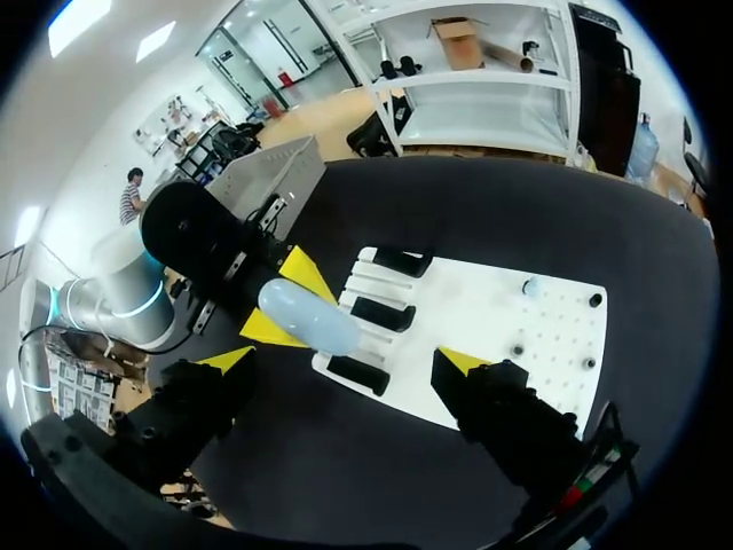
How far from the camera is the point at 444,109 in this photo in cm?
136.4

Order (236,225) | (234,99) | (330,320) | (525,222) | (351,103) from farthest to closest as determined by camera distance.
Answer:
(234,99) > (351,103) > (525,222) > (236,225) > (330,320)

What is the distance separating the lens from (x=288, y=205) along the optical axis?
38.5cm

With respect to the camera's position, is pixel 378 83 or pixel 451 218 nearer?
pixel 451 218

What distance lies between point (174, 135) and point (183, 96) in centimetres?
68.3

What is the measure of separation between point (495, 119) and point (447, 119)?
0.329m

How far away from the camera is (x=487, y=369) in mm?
73

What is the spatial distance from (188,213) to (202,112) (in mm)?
4261

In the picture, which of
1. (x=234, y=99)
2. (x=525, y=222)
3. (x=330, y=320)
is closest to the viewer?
(x=330, y=320)

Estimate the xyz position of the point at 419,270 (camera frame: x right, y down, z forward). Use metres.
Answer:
(0.066, 0.003, 0.233)

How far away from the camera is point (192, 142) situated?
2847 mm

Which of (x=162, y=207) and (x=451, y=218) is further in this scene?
(x=451, y=218)

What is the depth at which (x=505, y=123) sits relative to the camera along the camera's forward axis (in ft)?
3.478

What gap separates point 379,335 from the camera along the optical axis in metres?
0.238

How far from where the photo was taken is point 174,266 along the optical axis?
0.153 metres

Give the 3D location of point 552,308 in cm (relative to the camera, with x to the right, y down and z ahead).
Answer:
(18.6, 3.9, 16.6)

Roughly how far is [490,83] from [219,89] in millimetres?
3884

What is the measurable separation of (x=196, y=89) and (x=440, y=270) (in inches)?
174.81

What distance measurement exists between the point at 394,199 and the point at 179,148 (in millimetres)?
4107

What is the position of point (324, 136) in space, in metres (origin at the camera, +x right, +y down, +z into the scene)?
(-0.287, -1.345, 2.231)

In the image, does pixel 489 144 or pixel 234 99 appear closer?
pixel 489 144

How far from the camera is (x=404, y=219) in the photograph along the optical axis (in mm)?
301

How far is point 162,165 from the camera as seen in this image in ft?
8.699
